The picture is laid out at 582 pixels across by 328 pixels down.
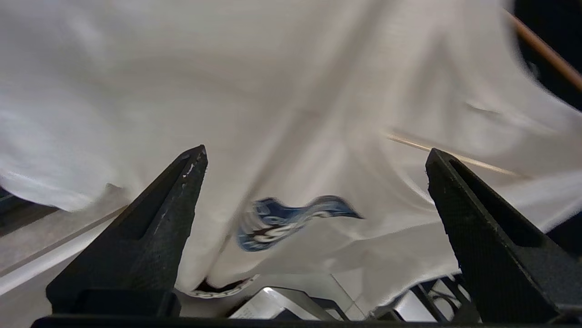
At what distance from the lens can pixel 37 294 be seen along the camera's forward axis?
84.9 cm

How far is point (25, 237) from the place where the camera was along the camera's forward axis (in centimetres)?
74.0

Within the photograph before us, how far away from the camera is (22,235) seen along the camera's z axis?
0.740 metres
